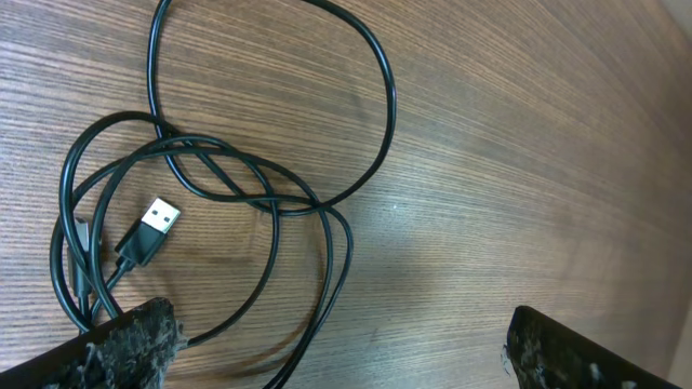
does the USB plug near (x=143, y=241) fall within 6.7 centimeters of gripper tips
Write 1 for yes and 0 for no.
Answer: 0
